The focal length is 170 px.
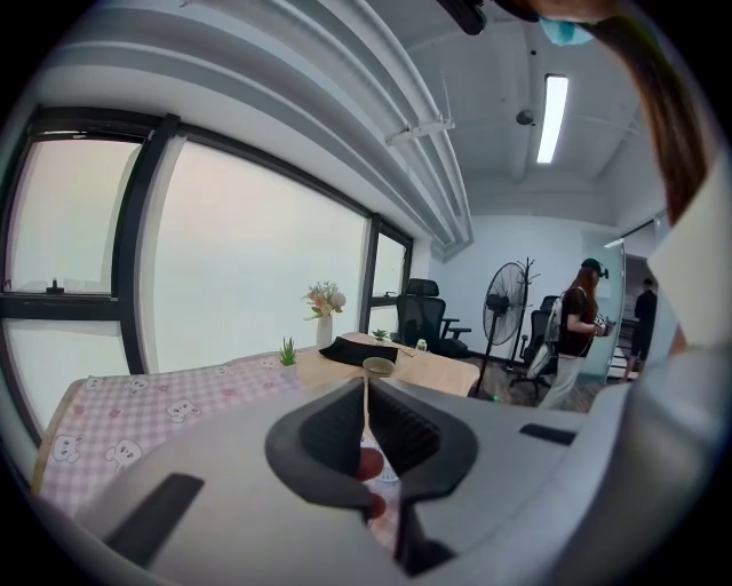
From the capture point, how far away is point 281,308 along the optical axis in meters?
1.096

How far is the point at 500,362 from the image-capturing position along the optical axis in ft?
7.760

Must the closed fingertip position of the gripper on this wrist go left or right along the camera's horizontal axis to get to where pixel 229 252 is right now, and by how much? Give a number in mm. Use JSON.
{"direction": "left", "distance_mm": 759}

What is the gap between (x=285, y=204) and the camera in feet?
3.302

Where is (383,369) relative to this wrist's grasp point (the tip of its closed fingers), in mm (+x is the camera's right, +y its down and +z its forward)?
(59, 238, 516)

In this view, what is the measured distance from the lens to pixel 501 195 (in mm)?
2410

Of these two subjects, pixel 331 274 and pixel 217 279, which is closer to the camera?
pixel 217 279

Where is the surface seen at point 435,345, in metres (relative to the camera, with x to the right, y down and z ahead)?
(0.705, 0.534, 1.657)

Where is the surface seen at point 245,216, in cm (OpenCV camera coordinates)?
(-69.2, -43.7, 82.4)

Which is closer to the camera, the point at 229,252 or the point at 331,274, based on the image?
the point at 229,252

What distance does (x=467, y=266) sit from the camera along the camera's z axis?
2793 millimetres

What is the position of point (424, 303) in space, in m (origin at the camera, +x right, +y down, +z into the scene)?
(0.599, 0.111, 1.707)

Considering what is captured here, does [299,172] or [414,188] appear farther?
[414,188]

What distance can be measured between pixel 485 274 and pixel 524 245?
0.846 meters

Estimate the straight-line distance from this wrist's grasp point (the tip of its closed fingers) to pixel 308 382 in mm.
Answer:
525

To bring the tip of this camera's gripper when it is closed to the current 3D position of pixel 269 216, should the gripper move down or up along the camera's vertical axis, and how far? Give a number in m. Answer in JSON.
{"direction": "up", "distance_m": 0.526}

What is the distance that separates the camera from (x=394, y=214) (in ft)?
5.304

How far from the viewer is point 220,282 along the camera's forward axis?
2.535 ft

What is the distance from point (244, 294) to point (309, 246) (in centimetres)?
55.9

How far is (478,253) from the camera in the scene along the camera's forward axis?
268.4 cm

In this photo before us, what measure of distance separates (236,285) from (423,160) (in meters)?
1.476

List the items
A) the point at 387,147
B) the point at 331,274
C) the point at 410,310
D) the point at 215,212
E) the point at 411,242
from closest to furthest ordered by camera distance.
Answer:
the point at 215,212
the point at 387,147
the point at 331,274
the point at 410,310
the point at 411,242

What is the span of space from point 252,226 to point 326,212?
1.972ft

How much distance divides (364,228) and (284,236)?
2.809 ft

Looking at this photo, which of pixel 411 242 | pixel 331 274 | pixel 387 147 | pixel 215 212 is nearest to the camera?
pixel 215 212

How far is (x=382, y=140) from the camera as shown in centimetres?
89.6

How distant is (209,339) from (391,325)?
196.1 cm
